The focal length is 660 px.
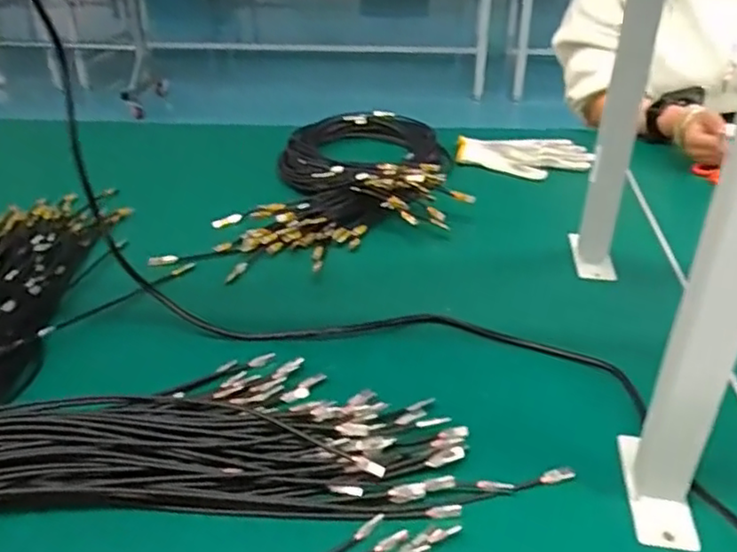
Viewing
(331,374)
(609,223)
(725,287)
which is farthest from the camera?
(609,223)

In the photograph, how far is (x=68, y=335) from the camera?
0.644 meters

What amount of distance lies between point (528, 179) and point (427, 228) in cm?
23.6

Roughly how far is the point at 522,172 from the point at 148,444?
674 mm

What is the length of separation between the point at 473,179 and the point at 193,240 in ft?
1.638

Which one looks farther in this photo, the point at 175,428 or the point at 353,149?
the point at 353,149

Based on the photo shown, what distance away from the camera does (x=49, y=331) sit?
0.636m

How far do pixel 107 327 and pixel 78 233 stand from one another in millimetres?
227

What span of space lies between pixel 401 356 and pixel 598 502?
0.207m

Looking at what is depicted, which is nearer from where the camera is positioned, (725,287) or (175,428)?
(725,287)

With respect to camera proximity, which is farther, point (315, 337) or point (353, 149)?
point (353, 149)

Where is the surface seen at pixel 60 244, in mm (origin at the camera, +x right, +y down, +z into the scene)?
(-377, -39, 813)

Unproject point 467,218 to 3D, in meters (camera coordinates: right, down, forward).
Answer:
(0.125, -0.072, 0.837)

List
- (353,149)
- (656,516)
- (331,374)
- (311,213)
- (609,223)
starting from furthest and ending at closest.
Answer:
(353,149) → (311,213) → (609,223) → (331,374) → (656,516)

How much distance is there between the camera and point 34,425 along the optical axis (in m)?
0.526

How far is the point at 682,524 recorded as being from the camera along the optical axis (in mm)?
459

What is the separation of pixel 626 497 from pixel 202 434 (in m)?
0.323

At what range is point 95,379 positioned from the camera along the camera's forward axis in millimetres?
650

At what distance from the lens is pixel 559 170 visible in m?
0.979

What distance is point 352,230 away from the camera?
2.707 feet

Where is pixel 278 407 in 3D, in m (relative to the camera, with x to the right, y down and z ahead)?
(-0.076, 0.112, 0.563)

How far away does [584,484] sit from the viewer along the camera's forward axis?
1.600ft

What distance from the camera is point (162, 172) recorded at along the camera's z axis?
1.061 metres
